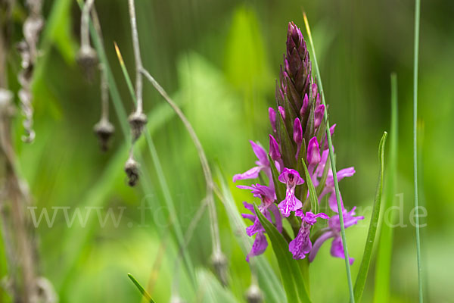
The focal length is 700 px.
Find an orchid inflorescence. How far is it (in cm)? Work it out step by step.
Position in the image: (294, 160)
Edge pixels: (292, 22), (299, 258)
Apparent span = √((299 − 292)² + (258 − 22)²) = 236 px
Actual span ≈ 7.8 cm
Depth = focal length × actual span / apparent span = 700 × 7.8 / 236 = 23.1 cm
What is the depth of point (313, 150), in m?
0.23
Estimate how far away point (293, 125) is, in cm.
22.8
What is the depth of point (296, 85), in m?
0.23
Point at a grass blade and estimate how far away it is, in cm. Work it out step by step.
Position in the image: (332, 162)
Edge pixels: (303, 12), (352, 301)
Apparent span = √((352 − 303)² + (301 − 12)²) = 293 px
Actual span ≈ 9.3 cm
Depth = focal length × actual span / apparent span = 700 × 9.3 / 293 = 22.2 cm
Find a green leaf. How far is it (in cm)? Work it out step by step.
Position in the image: (390, 198)
Edge pixels: (380, 300), (396, 77)
Apparent span = √((396 − 380)² + (300 − 77)²) = 224 px
Actual span ≈ 8.9 cm
Depth = focal length × actual span / apparent span = 700 × 8.9 / 224 = 27.8 cm
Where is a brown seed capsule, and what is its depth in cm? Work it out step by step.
Position in the image: (220, 267)
Edge pixels: (216, 252), (225, 285)
Apparent span = √((225 − 216)² + (285 − 252)²) = 34 px
Actual span ≈ 1.2 cm
Depth = focal length × actual span / apparent span = 700 × 1.2 / 34 = 24.7 cm
